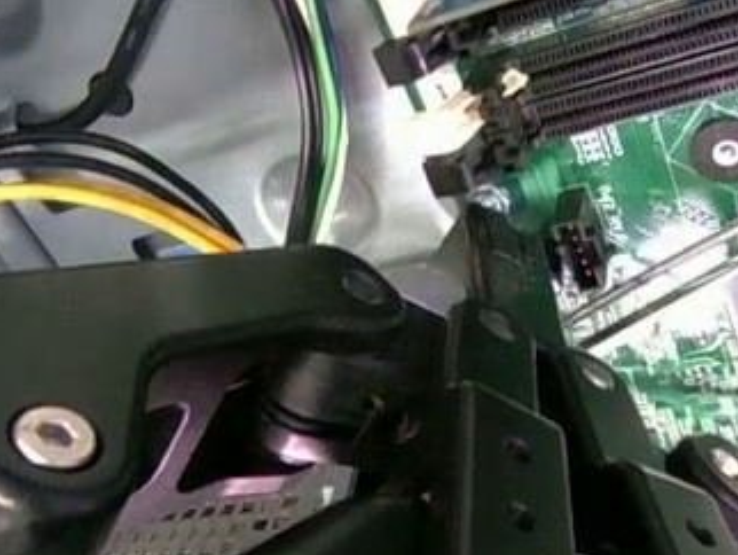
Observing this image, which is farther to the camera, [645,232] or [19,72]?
[19,72]

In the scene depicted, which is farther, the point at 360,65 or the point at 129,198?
the point at 360,65

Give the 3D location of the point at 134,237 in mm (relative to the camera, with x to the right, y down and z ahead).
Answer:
(-55, -9, 216)

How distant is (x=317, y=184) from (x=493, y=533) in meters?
0.100

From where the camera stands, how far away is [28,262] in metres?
0.223

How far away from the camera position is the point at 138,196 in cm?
13.8

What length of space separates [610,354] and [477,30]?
0.076m

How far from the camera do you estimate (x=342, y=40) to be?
16.6 cm

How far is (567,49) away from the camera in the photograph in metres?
0.143

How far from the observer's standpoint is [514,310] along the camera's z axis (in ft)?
0.438

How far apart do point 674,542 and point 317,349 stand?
0.045 metres

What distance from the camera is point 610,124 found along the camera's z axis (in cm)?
15.5

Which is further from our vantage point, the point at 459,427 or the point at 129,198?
the point at 129,198

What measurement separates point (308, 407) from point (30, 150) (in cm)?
5.5

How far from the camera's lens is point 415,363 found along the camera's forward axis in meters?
0.116

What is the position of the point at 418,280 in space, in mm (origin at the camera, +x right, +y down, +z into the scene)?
(8, 1, 137)

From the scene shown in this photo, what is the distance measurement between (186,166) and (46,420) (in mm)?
130

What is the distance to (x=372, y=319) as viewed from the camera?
4.37 inches

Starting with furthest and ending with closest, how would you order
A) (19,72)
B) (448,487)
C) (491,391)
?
(19,72) > (491,391) > (448,487)

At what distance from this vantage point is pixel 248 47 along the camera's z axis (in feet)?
0.583

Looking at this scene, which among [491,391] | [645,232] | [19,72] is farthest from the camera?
[19,72]

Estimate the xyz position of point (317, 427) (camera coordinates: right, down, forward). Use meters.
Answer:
(-0.006, 0.019, 0.112)

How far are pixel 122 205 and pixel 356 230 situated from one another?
0.221 feet
